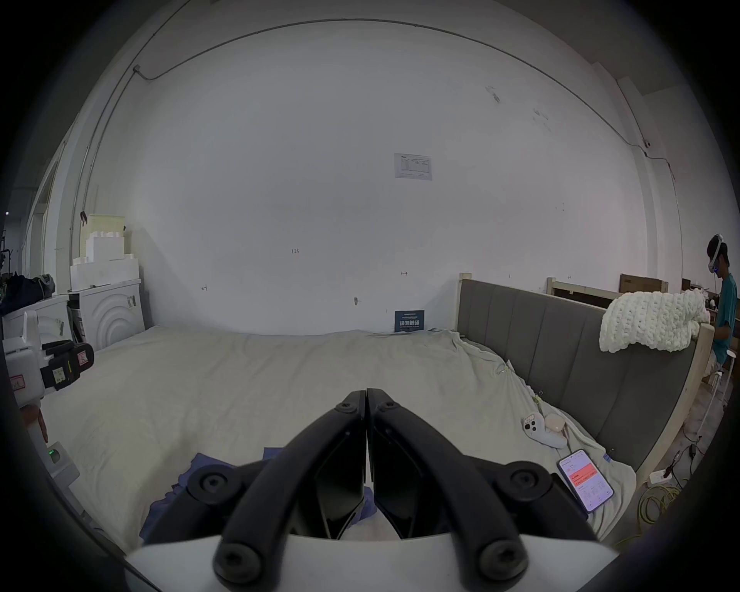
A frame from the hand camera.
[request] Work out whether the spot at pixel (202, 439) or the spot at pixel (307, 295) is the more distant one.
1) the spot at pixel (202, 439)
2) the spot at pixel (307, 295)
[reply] 2
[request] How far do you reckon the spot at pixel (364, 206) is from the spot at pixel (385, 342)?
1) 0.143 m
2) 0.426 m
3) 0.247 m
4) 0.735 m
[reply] 4
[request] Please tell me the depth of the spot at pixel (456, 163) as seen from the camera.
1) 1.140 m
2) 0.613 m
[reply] 1
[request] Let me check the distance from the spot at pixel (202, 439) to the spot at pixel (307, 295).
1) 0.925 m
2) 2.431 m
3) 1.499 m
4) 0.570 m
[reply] 1
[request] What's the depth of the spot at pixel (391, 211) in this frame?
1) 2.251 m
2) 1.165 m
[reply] 2
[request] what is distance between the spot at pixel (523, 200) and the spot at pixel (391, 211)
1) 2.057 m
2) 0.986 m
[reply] 2
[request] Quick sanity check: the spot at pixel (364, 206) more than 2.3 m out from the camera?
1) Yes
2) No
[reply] 2
